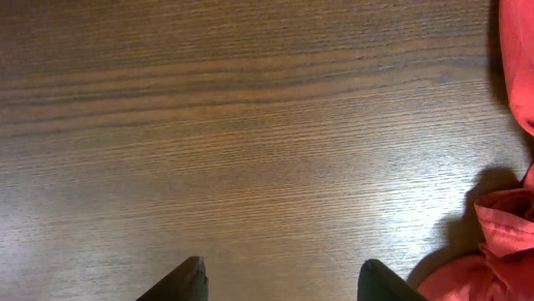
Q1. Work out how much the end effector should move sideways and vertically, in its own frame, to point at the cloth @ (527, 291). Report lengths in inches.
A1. Right by 6.2 inches; down by 3.8 inches.

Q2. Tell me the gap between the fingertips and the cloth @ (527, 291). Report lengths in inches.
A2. 8.0 inches.

